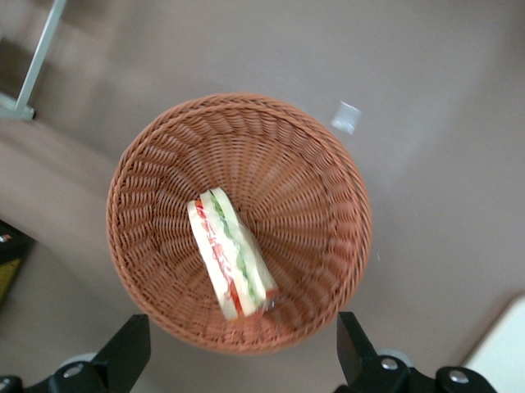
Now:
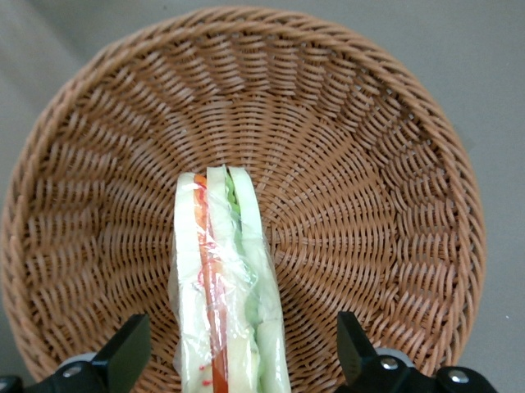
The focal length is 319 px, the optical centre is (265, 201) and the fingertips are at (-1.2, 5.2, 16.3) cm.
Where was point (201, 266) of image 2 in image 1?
[212, 250]
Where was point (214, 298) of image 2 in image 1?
[222, 262]
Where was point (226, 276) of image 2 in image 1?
[225, 251]
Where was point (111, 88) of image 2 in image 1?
[154, 144]
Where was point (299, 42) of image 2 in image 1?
[257, 110]
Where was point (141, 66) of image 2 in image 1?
[171, 130]
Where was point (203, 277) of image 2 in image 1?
[214, 255]
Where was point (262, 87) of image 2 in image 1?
[242, 130]
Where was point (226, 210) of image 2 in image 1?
[216, 217]
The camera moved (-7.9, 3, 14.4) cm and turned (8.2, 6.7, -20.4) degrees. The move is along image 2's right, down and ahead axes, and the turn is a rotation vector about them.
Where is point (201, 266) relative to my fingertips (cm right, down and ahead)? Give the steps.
Same point in image 1: (212, 250)
Lens distortion: small
Without the rotation = (212, 250) rotated by (-8.2, -6.7, 20.4) degrees = (148, 269)
Disparity in x = 148 − 201 = -53 px
Pixels from centre = 148 − 265 = -117 px
Depth = (focal length × move right − pixels from centre × move ahead) ÷ disparity = (319 × (-7.9) − (-117) × 14.4) ÷ (-53) = (-2520.1 − (-1684.8)) ÷ (-53) = -835.3 ÷ (-53) = 15.8 cm
Right of the camera = (x − centre x) × depth ÷ focal length = (201 − 265) × 15.8 ÷ 319 = -3.2 cm
Down from the camera = (y − centre y) × depth ÷ focal length = (266 − 201) × 15.8 ÷ 319 = 3.2 cm
From the fingertips = (right, down, depth) − fingertips = (-3.2, 3.2, 15.8) − (-1.2, 5.2, 16.3) = (-2.0, -2.0, -0.5) cm
Between the fingers? no
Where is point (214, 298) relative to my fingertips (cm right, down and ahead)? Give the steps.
Same point in image 1: (222, 262)
Lens distortion: small
Without the rotation = (222, 262) rotated by (-8.2, -6.7, 20.4) degrees = (153, 285)
Disparity in x = 153 − 214 = -61 px
Pixels from centre = 153 − 265 = -112 px
Depth = (focal length × move right − pixels from centre × move ahead) ÷ disparity = (319 × (-7.9) − (-112) × 14.4) ÷ (-61) = (-2520.1 − (-1612.8)) ÷ (-61) = -907.3 ÷ (-61) = 14.9 cm
Right of the camera = (x − centre x) × depth ÷ focal length = (214 − 265) × 14.9 ÷ 319 = -2.4 cm
Down from the camera = (y − centre y) × depth ÷ focal length = (298 − 201) × 14.9 ÷ 319 = 4.5 cm
From the fingertips = (right, down, depth) − fingertips = (-2.4, 4.5, 14.9) − (-1.2, 5.2, 16.3) = (-1.2, -0.7, -1.4) cm
Between the fingers? yes
